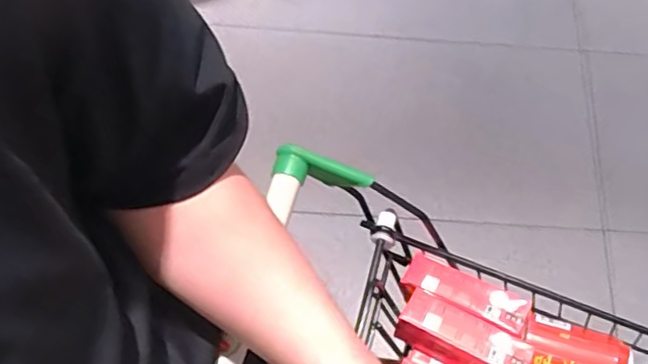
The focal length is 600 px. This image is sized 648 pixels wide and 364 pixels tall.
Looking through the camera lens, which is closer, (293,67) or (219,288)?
(219,288)

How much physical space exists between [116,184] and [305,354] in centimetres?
16.5

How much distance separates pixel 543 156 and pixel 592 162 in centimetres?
14.3

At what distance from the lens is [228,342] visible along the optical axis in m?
0.470

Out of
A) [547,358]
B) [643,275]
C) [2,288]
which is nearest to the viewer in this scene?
[2,288]

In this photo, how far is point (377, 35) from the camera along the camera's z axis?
1.813 m

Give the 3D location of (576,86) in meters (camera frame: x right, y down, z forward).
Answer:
(0.776, -0.296, 1.787)

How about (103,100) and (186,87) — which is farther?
(186,87)

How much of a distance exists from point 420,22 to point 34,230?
1.733 m

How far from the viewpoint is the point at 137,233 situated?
1.305 ft

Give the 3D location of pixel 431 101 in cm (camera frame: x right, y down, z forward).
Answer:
(33.4, -24.9, 184.5)

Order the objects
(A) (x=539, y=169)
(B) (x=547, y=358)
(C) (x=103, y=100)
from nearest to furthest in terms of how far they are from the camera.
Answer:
1. (C) (x=103, y=100)
2. (B) (x=547, y=358)
3. (A) (x=539, y=169)

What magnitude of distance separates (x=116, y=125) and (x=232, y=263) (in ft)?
0.404

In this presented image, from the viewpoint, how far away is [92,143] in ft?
1.024

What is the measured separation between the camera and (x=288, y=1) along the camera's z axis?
1948mm

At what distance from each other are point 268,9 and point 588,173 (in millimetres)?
1114

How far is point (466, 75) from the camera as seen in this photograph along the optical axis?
1.825m

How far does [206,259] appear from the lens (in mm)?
399

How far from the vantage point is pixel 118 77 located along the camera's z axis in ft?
1.017

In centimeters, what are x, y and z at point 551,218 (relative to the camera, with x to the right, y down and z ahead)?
(61.1, 9.6, 155.3)

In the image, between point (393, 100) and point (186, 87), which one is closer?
point (186, 87)

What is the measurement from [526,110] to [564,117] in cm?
12.0

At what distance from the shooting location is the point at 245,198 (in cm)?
41.0
